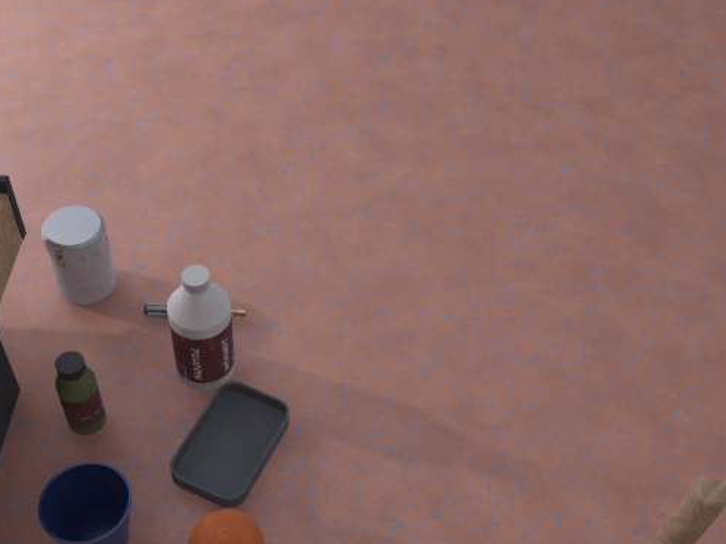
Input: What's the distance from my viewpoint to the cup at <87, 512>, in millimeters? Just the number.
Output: 927
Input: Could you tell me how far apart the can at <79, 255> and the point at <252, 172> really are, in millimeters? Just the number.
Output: 334
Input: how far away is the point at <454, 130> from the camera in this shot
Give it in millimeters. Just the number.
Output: 1397
